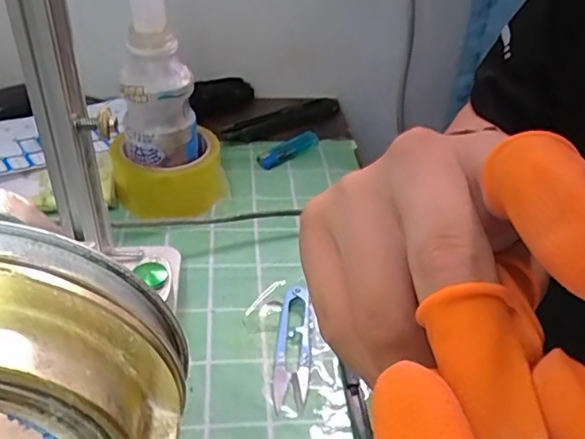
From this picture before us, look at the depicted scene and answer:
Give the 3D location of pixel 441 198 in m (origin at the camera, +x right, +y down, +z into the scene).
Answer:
(0.041, -0.006, 0.153)

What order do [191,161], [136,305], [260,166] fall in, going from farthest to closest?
[260,166] → [191,161] → [136,305]

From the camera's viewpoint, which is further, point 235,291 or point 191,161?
point 191,161

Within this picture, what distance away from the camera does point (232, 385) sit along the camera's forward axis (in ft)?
1.196

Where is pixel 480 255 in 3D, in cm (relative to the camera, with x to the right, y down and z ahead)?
(4.6, 0.9, 13.5)

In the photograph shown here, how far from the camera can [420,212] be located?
0.505 ft

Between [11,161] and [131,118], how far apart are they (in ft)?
0.469

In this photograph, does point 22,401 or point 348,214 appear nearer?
point 22,401

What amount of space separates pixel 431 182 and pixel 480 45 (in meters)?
0.524

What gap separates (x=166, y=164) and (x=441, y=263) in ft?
1.260

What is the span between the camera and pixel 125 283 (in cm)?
17.5

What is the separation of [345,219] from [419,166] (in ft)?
0.095

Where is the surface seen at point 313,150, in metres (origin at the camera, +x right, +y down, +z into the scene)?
(0.022, -0.076, 0.608)

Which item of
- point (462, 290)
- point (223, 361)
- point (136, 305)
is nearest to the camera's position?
point (462, 290)

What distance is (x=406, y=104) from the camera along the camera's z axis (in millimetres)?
681

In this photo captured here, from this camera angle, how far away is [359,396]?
0.360 meters

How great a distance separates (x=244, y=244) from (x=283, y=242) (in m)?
0.034

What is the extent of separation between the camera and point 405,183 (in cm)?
16.8

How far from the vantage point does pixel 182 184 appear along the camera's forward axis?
490 mm

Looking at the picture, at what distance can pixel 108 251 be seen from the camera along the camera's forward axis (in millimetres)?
422

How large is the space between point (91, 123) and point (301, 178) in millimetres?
266

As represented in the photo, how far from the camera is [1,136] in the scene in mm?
558

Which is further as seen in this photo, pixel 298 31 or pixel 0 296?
pixel 298 31
